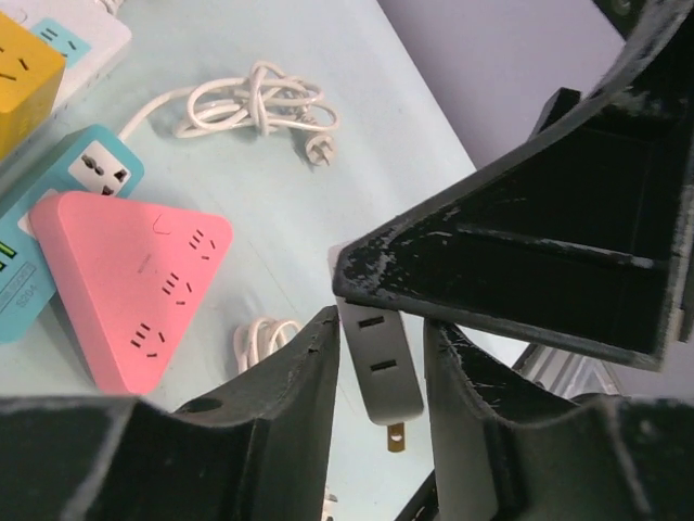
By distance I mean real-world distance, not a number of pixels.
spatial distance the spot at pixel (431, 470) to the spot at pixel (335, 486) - 11.5 centimetres
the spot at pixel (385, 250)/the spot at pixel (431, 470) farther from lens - the spot at pixel (431, 470)
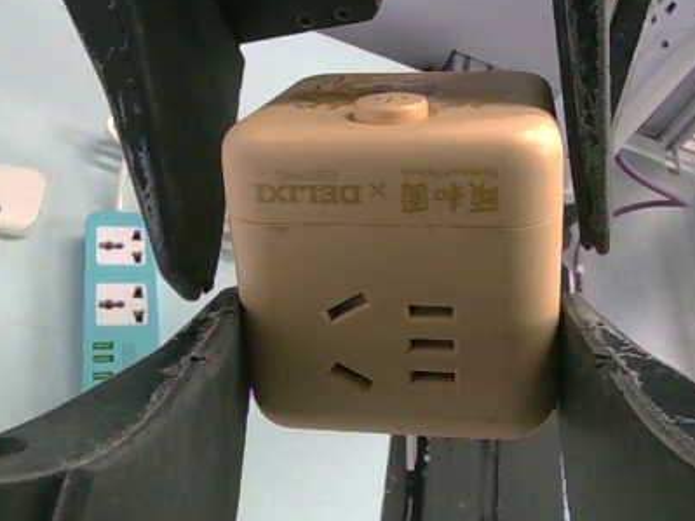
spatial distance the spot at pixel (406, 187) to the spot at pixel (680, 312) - 72.4 centimetres
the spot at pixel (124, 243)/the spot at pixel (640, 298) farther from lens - the spot at pixel (640, 298)
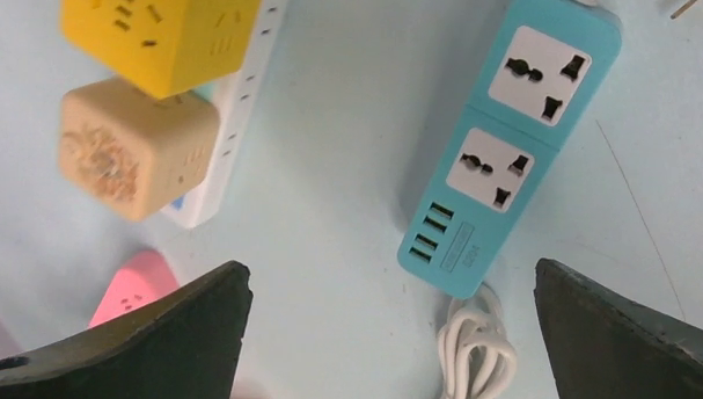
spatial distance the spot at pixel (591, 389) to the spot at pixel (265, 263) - 29.5 centimetres
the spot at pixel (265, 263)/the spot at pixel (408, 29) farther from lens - the spot at pixel (265, 263)
